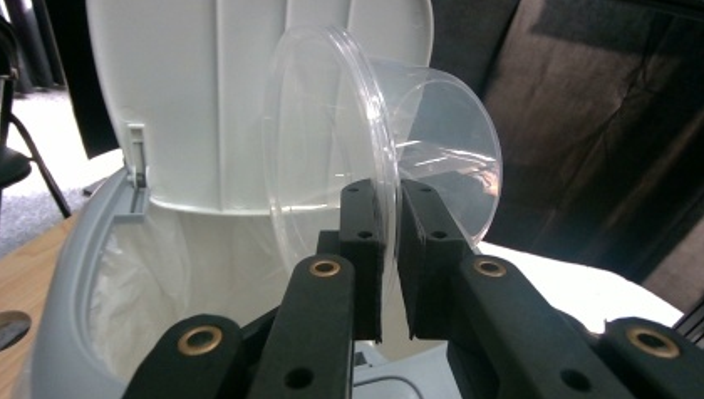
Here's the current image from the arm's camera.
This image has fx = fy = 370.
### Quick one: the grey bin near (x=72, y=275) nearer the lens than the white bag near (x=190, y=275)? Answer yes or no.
yes

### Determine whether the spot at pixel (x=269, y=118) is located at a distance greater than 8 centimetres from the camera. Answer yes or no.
yes

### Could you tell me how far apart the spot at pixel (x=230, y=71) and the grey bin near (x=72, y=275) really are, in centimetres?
~11.3 centimetres

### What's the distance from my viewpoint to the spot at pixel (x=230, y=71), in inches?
~7.2 inches

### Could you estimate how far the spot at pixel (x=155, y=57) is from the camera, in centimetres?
~16.7 centimetres

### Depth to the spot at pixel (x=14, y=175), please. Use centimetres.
~82.6 centimetres

